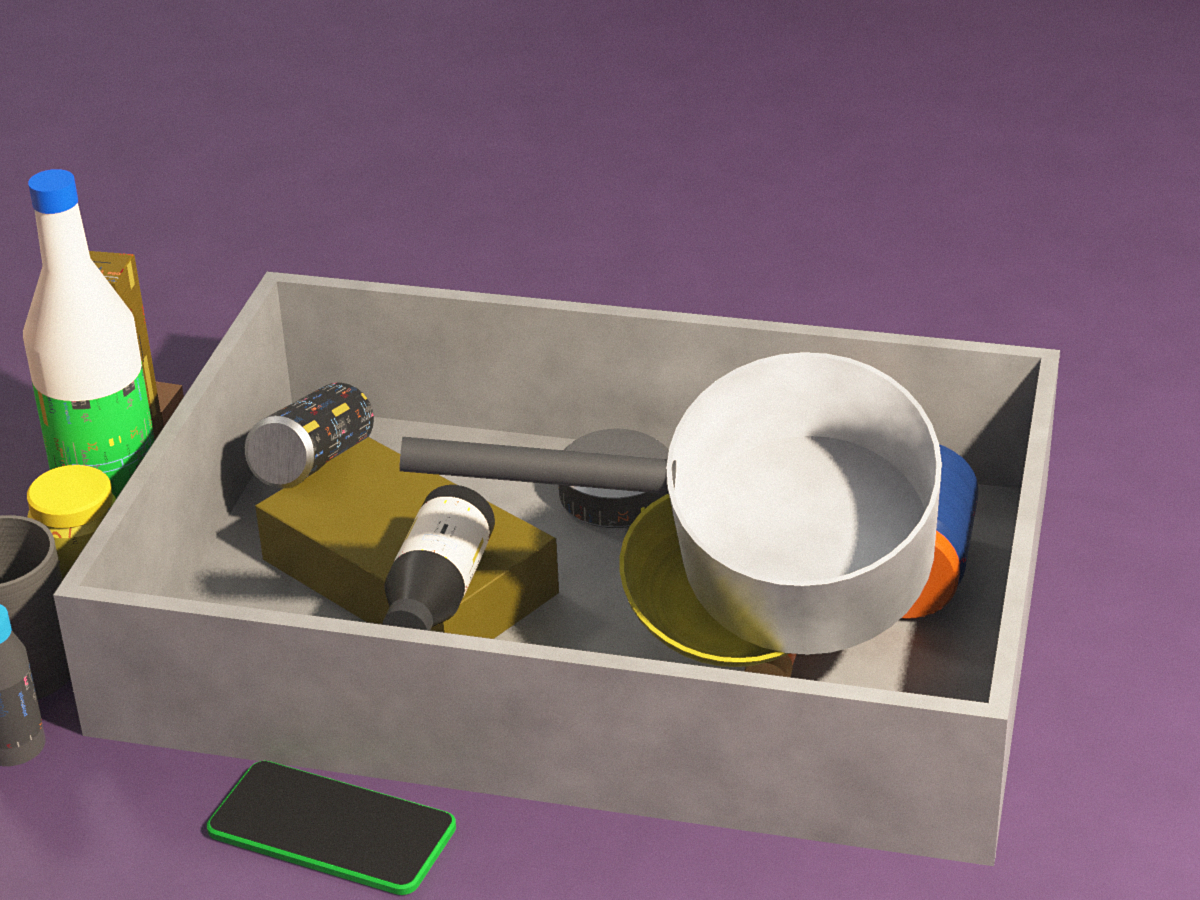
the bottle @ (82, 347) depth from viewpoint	1.6 m.
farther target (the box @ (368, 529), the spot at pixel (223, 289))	The spot at pixel (223, 289).
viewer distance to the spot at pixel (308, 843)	1.5 m.
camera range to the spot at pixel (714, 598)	1.5 m.
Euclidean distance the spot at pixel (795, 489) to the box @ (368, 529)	0.3 m.
